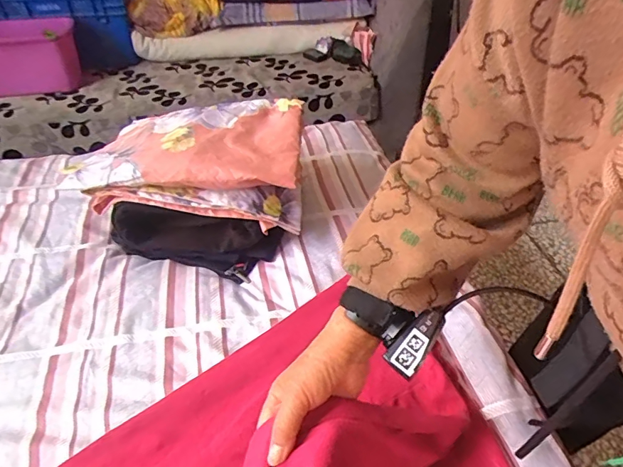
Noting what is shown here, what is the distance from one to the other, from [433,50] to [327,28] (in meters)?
0.59

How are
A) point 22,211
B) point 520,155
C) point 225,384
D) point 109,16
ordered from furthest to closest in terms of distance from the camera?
point 109,16
point 22,211
point 225,384
point 520,155

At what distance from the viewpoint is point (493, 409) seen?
539mm

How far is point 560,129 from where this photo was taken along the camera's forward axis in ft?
0.84

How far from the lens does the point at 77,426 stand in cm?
53.3

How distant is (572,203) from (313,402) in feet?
0.86

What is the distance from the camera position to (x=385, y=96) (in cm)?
163.8

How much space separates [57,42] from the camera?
138.2 centimetres

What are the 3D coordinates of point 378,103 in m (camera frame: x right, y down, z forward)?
(0.248, -0.478, 1.631)

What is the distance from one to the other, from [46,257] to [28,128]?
0.89 metres

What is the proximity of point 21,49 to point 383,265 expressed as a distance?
149.1 cm

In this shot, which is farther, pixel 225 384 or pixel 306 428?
pixel 225 384

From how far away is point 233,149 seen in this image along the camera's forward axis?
27.06 inches

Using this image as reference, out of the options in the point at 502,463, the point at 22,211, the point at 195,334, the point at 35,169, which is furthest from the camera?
the point at 35,169

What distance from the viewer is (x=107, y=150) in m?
0.74

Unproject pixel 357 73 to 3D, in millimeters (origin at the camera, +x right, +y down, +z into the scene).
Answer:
(170, -591, 1637)

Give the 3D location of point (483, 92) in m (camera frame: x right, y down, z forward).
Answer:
(0.116, -0.095, 0.297)

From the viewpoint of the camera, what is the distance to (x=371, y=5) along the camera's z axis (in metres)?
1.71

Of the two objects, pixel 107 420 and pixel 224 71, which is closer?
pixel 107 420

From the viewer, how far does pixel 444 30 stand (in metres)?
2.03

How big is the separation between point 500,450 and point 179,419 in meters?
0.37

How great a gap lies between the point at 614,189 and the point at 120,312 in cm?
64.6

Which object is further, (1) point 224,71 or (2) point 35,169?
(1) point 224,71
